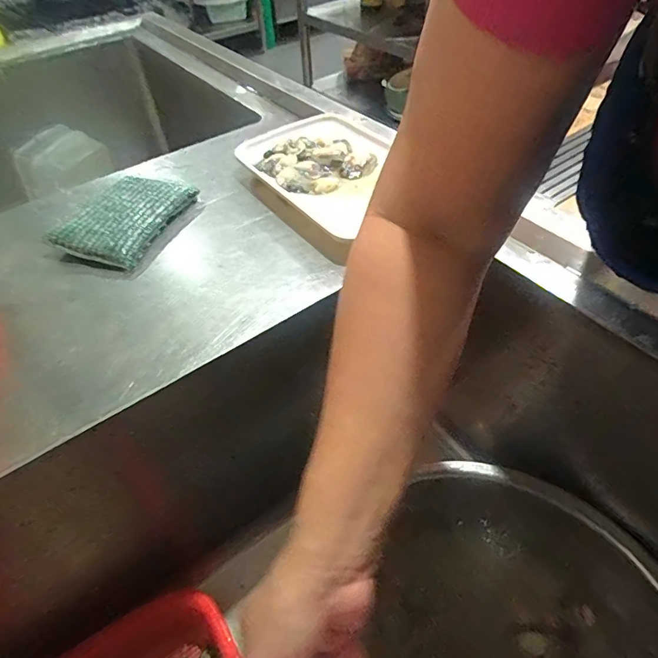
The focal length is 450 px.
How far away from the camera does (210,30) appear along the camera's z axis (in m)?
2.404

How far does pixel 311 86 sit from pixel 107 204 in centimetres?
187.6

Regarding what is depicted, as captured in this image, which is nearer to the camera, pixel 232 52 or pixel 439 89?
pixel 439 89

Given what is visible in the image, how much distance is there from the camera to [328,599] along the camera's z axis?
0.254 metres

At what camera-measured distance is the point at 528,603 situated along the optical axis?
1.370 feet

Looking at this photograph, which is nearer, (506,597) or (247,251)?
(247,251)

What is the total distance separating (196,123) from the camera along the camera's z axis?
3.403 ft

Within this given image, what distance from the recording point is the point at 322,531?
25.5 cm

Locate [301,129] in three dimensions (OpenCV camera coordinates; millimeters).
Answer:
(-30, -216, 490)

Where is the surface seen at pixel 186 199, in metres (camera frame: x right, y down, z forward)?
(-0.135, -0.123, 0.430)

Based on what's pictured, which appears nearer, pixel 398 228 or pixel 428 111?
pixel 428 111

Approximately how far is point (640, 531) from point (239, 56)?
9.228 ft

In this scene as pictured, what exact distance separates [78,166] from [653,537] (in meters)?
0.924

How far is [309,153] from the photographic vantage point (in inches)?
18.16

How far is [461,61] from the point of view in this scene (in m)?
0.222

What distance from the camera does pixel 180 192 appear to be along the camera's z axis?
432 millimetres

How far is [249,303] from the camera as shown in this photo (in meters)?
0.340

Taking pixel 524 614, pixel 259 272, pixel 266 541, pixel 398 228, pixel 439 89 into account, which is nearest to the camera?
pixel 439 89

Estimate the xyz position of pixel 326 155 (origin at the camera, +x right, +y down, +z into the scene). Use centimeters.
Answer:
(-0.2, -17.4, 45.4)

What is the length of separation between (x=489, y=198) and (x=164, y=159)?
372 mm

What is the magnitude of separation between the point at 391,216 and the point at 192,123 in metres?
0.928

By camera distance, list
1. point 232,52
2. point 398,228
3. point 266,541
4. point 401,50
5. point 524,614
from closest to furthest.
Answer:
point 398,228 < point 524,614 < point 266,541 < point 401,50 < point 232,52

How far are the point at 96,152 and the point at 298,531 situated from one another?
80.8 cm
